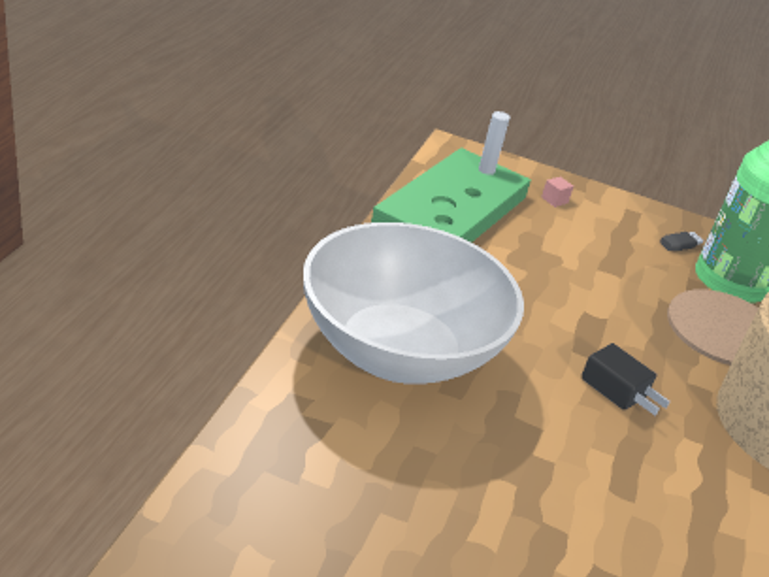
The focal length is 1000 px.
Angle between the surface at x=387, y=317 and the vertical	90°
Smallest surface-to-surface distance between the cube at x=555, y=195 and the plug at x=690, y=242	8.7 centimeters
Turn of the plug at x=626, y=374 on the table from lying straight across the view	48°
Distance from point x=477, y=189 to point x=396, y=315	18.9 centimeters
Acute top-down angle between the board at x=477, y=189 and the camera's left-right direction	57°
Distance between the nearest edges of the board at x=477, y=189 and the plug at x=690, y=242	12.2 centimeters
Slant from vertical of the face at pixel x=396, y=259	32°
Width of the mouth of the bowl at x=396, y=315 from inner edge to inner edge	14.0 centimeters
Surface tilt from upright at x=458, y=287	36°
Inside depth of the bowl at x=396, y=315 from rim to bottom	4.8 centimeters
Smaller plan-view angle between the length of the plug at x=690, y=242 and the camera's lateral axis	28°
